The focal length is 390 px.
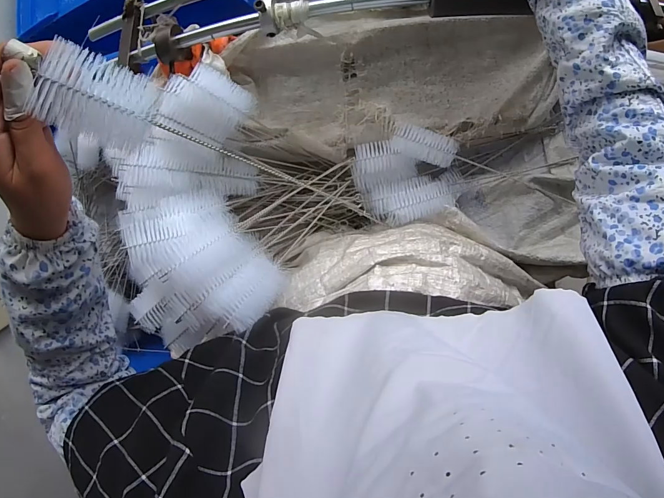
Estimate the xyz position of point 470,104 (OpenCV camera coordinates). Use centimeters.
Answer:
(15.9, -16.9, 40.6)

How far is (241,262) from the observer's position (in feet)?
1.144

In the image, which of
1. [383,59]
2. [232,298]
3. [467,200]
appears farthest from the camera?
[467,200]

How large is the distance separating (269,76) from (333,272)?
9.30 inches

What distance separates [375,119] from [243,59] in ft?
0.566

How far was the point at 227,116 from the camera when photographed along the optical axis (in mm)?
331

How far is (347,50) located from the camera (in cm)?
38.0

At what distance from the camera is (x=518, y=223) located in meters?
0.426

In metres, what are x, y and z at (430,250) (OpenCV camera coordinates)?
(0.096, 0.002, 0.371)

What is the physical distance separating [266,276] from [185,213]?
0.334 feet

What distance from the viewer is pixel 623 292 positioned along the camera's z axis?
0.185 meters

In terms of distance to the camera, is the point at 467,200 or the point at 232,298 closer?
the point at 232,298

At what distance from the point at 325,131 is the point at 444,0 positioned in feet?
0.670

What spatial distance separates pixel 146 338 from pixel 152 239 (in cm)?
52.5

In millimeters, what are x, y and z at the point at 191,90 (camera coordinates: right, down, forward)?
(-130, -135, 305)

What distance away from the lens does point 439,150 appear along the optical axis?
397mm

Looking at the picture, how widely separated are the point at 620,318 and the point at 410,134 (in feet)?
0.941

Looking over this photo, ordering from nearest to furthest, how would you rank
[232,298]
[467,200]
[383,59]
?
[232,298] < [383,59] < [467,200]

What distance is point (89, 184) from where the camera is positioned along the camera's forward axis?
62.2 centimetres

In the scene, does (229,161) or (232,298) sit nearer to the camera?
(232,298)

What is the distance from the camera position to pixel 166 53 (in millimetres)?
303

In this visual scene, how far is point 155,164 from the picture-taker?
0.346 meters
